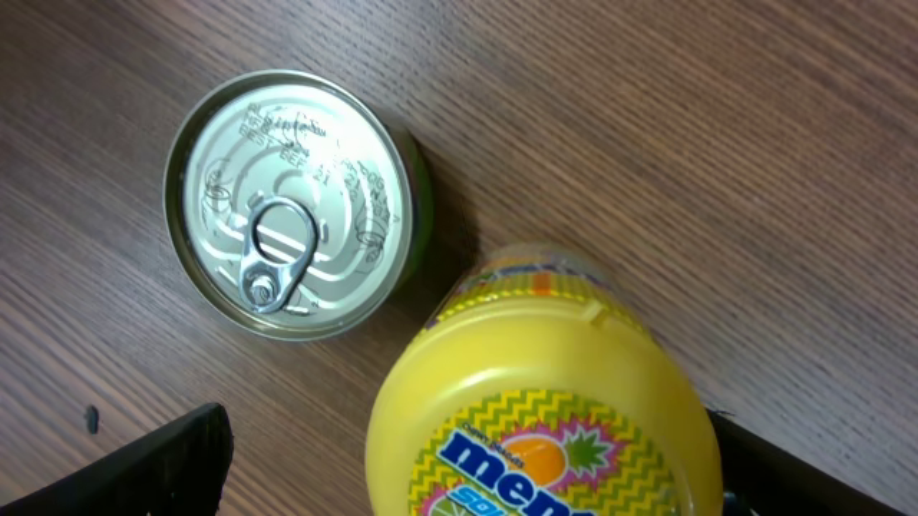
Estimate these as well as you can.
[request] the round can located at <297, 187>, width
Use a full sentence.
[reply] The round can located at <297, 187> is roughly 76 mm across.
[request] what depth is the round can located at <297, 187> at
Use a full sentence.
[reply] The z-distance from the camera to the round can located at <297, 187> is 130 mm.
